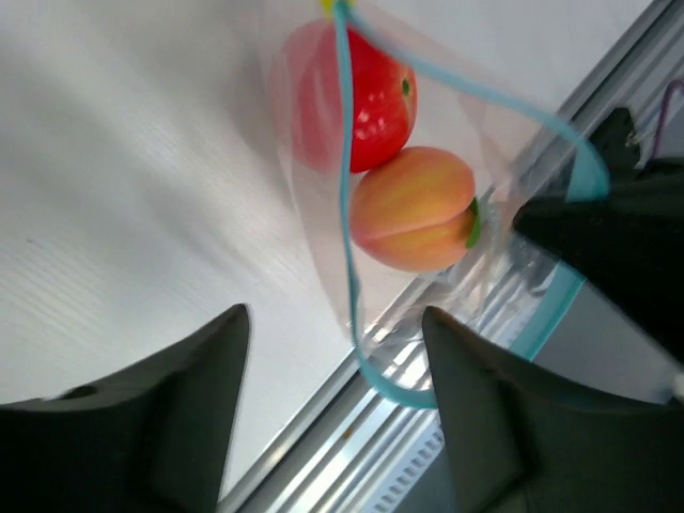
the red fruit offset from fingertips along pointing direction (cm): 11
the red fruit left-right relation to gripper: right
